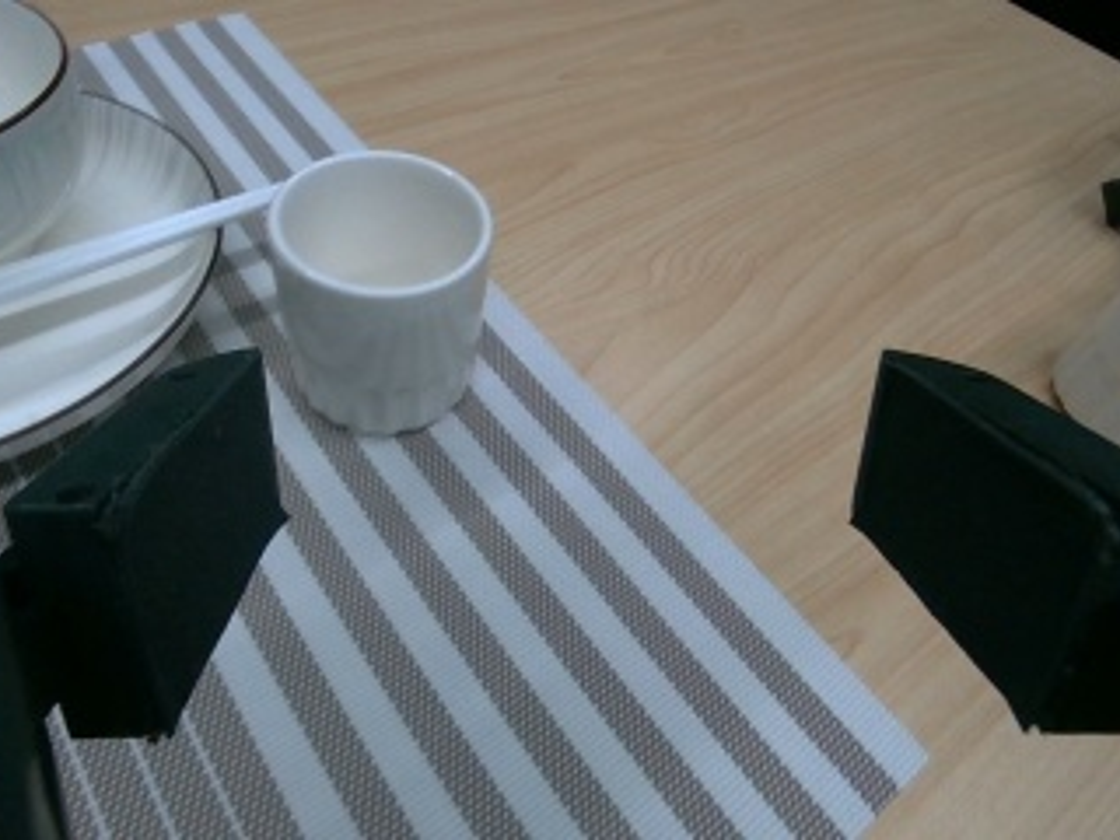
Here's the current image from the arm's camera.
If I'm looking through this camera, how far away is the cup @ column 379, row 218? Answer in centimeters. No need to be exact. 24 cm
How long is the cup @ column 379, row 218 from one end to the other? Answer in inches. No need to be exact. 3 in
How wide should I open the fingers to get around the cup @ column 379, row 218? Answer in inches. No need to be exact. 2 in
